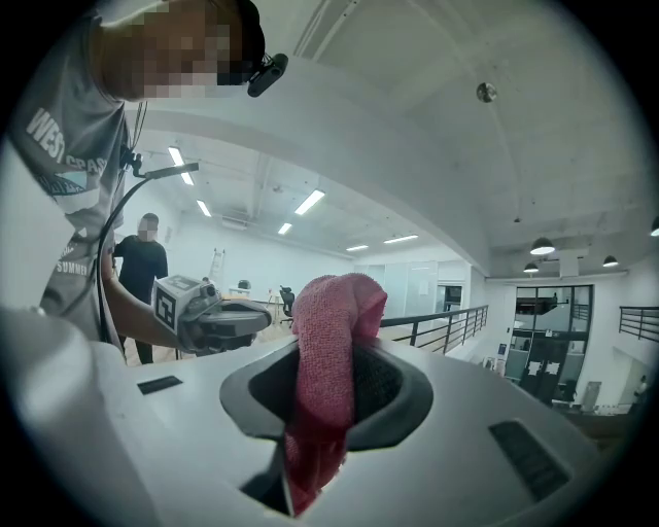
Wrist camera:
hey which is further back, point 210,190 or point 222,164
Reply in plain English.
Point 210,190 lies farther out.
What's the 3D distance point 412,205 to point 269,243? [metres] Reply in plain English.
I'd say 6.01 m.
Depth check: is point 246,162 in front of point 432,250 from the camera's point of view?
yep
As seen in the photo, which lies farther from the camera: point 412,205 or point 269,243? Reply in plain English.
The more distant is point 269,243.
camera to point 278,242 distance pls
[metres] Reply in plain English.
6.64 m from the camera.
